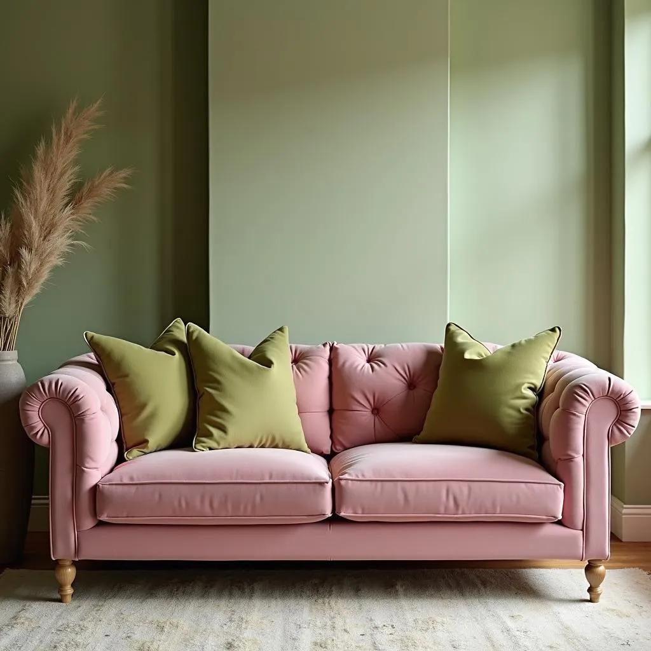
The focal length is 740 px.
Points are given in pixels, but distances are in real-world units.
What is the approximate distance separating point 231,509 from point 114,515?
0.37 meters

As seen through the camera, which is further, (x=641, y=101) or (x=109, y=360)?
(x=641, y=101)

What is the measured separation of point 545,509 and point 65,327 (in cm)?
224

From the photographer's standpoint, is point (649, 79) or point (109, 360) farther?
point (649, 79)

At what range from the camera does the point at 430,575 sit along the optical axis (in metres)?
2.71

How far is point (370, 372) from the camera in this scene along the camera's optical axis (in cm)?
300

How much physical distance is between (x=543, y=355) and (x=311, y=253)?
1.13 metres

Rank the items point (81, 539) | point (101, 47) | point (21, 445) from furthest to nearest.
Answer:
point (101, 47) → point (21, 445) → point (81, 539)

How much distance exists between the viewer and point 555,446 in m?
2.46

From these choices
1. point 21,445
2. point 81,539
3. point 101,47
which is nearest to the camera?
point 81,539

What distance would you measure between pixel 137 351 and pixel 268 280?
2.64ft

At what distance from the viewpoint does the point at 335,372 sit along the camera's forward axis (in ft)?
9.93

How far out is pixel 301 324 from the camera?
3340mm

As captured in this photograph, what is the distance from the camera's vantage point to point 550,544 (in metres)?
2.43

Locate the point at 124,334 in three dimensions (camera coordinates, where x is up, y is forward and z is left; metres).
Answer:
(-0.04, 3.42, 0.92)

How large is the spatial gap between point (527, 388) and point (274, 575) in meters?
1.15

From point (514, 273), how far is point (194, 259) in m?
1.48

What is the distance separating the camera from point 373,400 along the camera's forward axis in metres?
2.97

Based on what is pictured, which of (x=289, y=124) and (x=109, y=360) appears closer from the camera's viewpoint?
(x=109, y=360)

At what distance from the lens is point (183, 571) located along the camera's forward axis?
9.07 feet

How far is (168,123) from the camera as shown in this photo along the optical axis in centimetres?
343

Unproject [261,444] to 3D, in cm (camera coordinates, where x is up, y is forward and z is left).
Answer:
(-43, 270, 23)

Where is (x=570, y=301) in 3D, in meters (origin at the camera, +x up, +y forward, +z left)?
(0.11, 3.44, -1.14)
